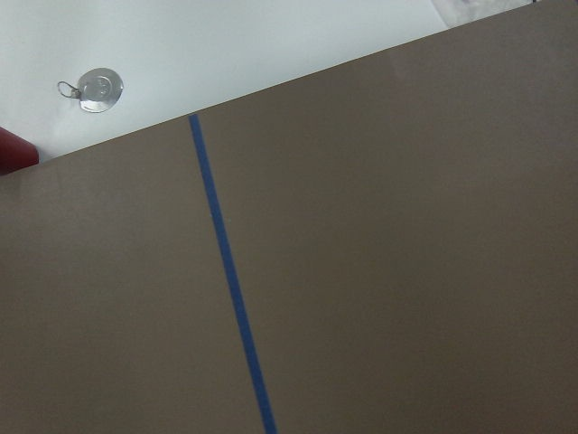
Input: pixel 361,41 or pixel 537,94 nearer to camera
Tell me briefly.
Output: Of pixel 361,41 and pixel 537,94, the lower depth value goes to pixel 537,94.
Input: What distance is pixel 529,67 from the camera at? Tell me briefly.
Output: The estimated depth of pixel 529,67 from the camera is 39.8 cm.
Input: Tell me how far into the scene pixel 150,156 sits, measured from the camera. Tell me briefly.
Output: The range from the camera to pixel 150,156 is 44.0 cm.
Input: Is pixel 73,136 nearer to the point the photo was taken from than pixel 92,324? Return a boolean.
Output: false
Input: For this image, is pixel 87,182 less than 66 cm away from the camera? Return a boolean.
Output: true
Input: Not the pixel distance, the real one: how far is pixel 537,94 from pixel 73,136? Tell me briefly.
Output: The 3D distance between pixel 537,94 and pixel 73,136 comes to 53.0 cm.
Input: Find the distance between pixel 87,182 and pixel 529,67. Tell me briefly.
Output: A straight line from pixel 87,182 to pixel 529,67 would be 45.9 cm long.
